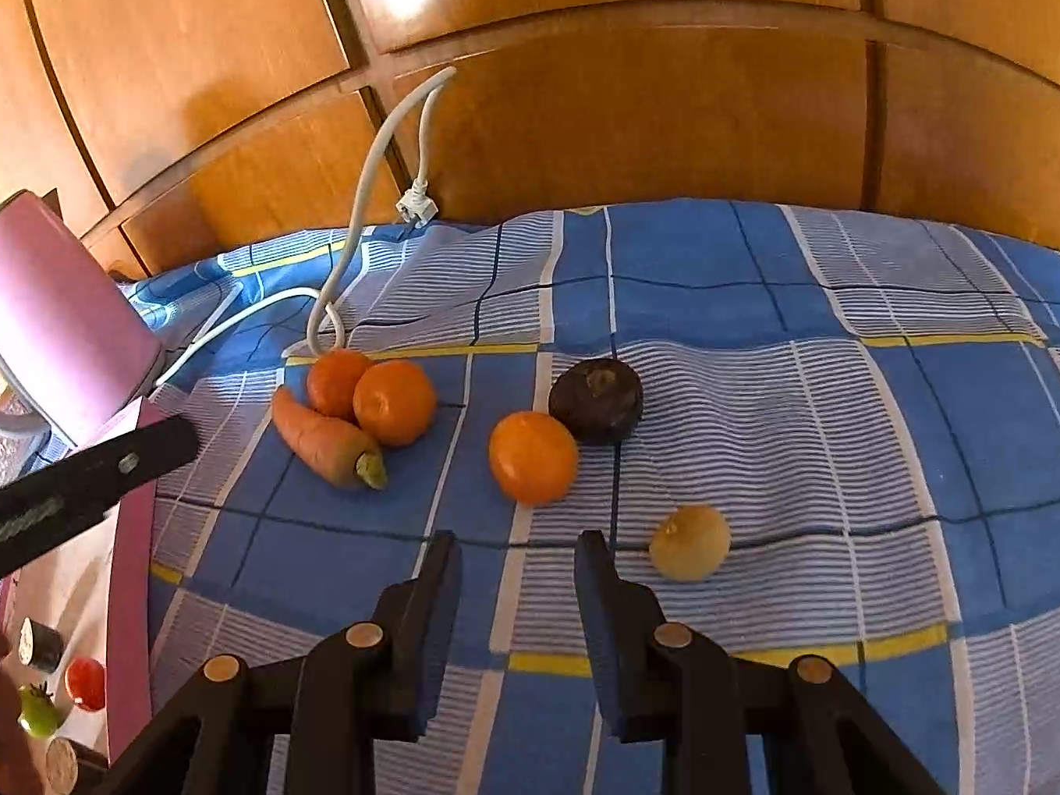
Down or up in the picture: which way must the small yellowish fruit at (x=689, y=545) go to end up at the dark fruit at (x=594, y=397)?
up
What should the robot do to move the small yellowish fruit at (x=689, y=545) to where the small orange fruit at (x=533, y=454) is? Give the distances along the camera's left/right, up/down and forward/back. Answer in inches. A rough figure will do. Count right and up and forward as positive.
(-2, 1, 1)
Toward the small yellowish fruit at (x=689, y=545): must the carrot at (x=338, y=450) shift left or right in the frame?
right
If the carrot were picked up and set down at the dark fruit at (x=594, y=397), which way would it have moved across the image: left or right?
right
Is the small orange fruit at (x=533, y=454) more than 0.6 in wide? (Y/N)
Y.
